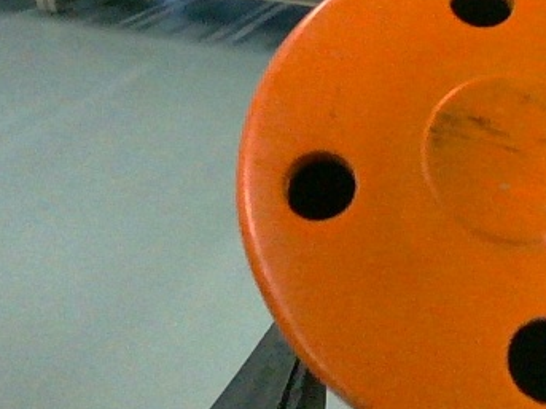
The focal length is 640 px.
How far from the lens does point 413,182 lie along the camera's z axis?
7.8cm

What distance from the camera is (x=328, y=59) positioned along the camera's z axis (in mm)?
82

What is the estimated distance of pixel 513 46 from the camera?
0.257 ft

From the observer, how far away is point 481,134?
0.253 feet

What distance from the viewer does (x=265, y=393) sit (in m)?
0.079

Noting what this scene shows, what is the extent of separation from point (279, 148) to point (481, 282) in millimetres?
30

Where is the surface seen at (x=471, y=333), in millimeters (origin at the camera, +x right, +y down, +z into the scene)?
(23, 15, 72)

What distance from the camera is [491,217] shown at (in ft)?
0.245

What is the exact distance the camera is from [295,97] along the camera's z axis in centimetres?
8.2

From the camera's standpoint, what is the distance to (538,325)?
0.073 m

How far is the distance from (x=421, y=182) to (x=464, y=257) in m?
0.011

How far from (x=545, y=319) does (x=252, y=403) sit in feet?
0.116

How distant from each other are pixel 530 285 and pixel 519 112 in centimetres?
2.2

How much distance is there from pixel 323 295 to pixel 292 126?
0.022m

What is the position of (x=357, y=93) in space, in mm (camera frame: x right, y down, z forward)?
(11, -14, 81)

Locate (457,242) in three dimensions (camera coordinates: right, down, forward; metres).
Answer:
(0.022, 0.005, 0.076)

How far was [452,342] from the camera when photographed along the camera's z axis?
72mm
